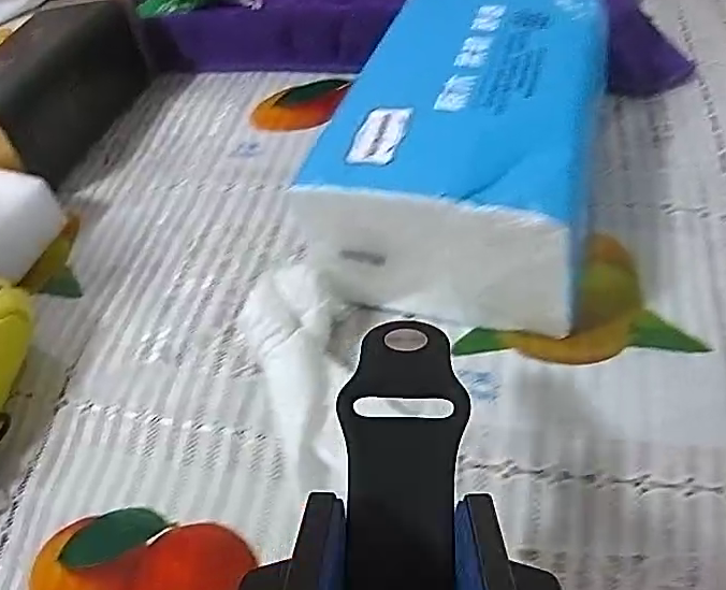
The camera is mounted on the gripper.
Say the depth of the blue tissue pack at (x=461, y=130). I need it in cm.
In camera coordinates, the blue tissue pack at (x=461, y=130) has a depth of 20.3 cm.
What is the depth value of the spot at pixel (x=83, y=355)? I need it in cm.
The camera sees the spot at pixel (x=83, y=355) at a depth of 24.7 cm.
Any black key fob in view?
No
